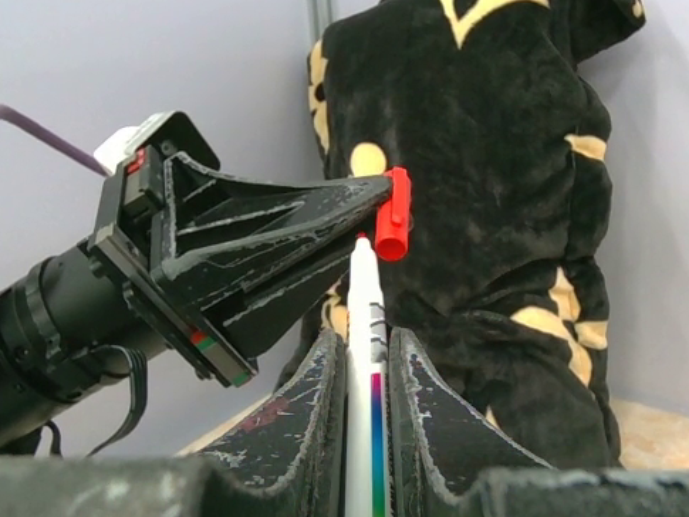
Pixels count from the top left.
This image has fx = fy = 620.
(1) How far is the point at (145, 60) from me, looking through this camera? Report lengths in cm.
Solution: Somewhere near 70.1 cm.
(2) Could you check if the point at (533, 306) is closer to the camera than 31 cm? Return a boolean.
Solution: false
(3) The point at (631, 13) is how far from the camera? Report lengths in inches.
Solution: That's 23.4 in.
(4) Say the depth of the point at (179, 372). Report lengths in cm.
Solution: The point at (179, 372) sits about 80.0 cm away.
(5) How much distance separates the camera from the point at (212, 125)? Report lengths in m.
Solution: Approximately 0.778 m.
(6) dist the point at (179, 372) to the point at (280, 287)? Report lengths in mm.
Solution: My estimate is 614 mm.
